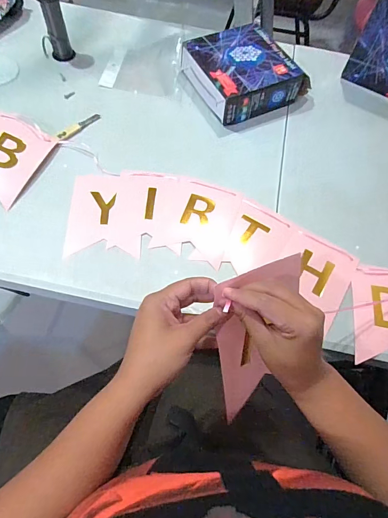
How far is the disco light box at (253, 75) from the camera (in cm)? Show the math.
Edge pixels: (197, 92), (290, 57)
Real size ≈ 21.2 cm
Apparent size = √((290 − 197)² + (92 − 57)²) = 99 px
Focal length ≈ 340 px
Distance from the camera = focal length × real size / apparent size = 340 × 21.2 / 99 = 72.8 cm
